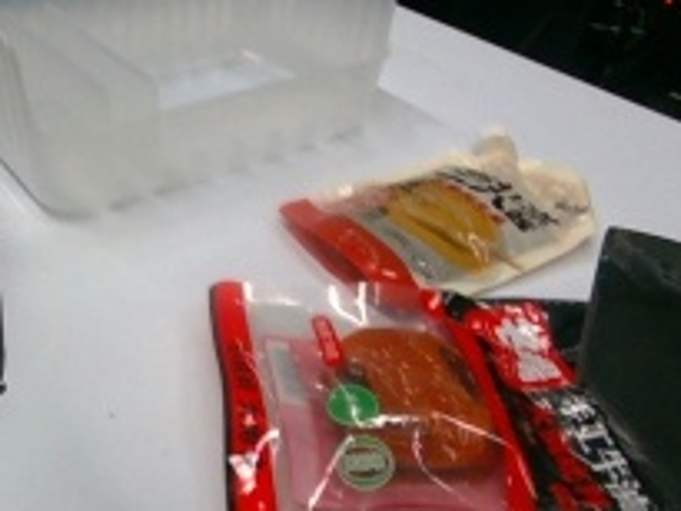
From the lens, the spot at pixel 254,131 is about 380 millimetres away.
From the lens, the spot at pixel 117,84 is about 343 millimetres away.
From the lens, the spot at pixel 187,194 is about 367 millimetres away.
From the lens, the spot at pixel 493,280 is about 343 millimetres away.
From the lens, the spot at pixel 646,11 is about 1973 millimetres away.
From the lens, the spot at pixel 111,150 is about 316 millimetres away.
